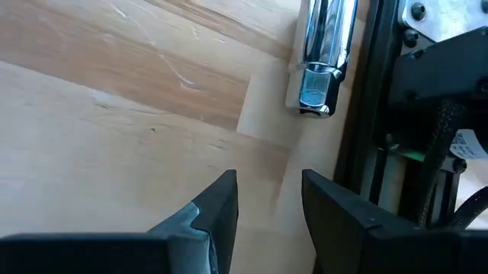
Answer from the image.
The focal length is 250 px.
Quick one: gripper-relative move to the black frame rail at pixel 366,114, all three components? Tell me briefly.
About 0.051 metres right, 0.021 metres up and 0.031 metres forward.
